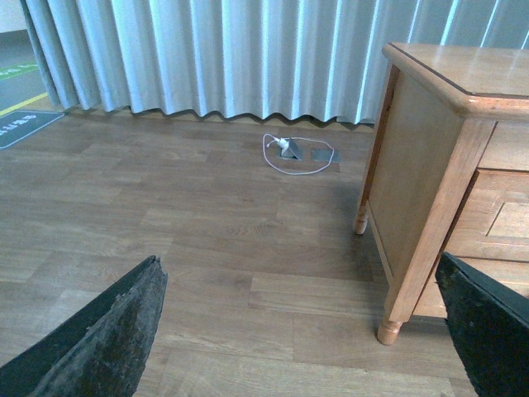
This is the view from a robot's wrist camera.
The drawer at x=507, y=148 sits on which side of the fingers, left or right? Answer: It's right for the drawer at x=507, y=148.
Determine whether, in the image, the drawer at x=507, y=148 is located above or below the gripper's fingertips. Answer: In the image, the drawer at x=507, y=148 is above the gripper's fingertips.
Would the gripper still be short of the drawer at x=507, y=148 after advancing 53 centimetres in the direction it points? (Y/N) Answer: N
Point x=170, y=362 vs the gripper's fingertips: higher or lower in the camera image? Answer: Point x=170, y=362 is lower in the camera image.
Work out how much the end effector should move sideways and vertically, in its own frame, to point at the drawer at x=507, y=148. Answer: It's 29.4 centimetres to the right and 7.8 centimetres down in the gripper's frame.
